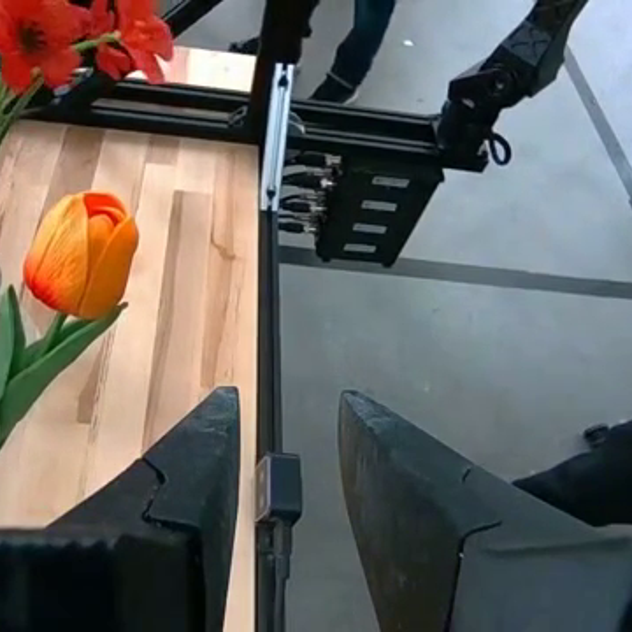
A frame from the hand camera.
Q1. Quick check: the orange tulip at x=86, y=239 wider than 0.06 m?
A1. Nope

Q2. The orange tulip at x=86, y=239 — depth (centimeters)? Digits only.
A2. 17.9

